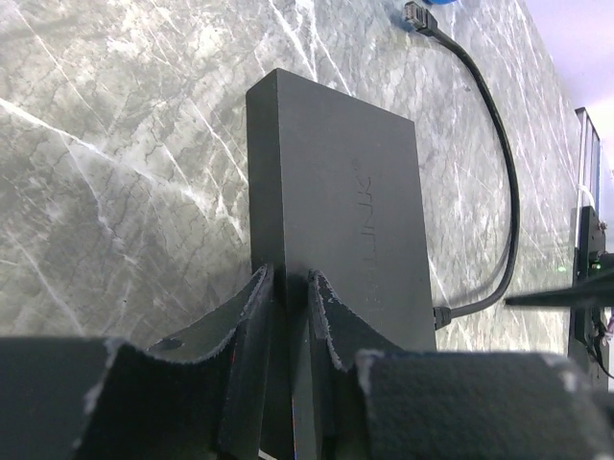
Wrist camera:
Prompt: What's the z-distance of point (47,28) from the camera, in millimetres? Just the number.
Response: 127

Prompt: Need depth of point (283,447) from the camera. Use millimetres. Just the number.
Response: 135

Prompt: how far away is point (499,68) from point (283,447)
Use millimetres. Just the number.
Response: 412

